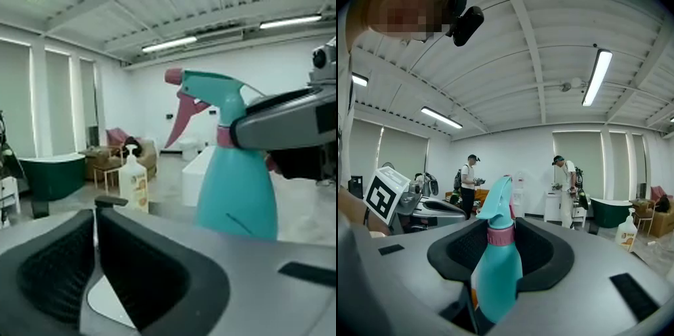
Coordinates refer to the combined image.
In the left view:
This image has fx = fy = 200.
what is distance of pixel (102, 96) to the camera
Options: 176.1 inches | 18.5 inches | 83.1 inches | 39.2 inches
176.1 inches
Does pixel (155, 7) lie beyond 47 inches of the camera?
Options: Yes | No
Yes
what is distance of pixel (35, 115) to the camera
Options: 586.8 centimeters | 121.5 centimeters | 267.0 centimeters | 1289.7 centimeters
267.0 centimeters
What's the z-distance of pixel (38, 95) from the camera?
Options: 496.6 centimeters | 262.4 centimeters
262.4 centimeters
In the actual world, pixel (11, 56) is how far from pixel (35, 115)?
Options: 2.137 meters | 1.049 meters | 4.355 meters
1.049 meters
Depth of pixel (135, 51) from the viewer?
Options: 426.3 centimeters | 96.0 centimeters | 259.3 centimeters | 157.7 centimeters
426.3 centimeters
